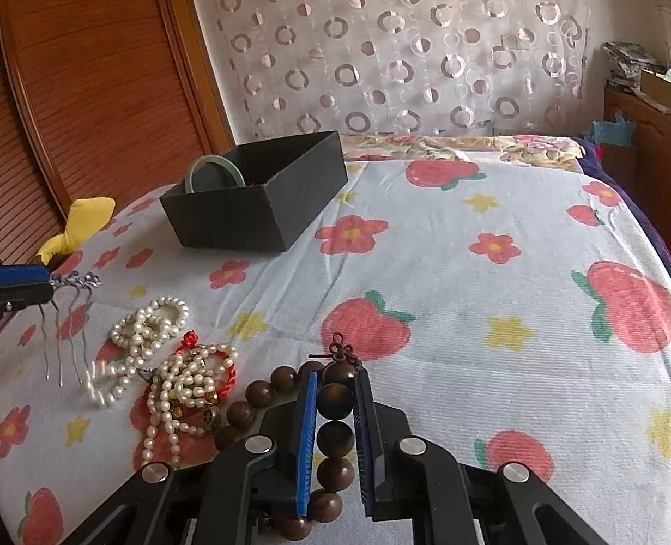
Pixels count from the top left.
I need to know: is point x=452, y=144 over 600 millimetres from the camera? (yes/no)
yes
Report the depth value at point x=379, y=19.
around 152.4 centimetres
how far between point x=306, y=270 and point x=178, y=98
around 127.4 centimetres
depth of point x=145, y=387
around 17.2 centimetres
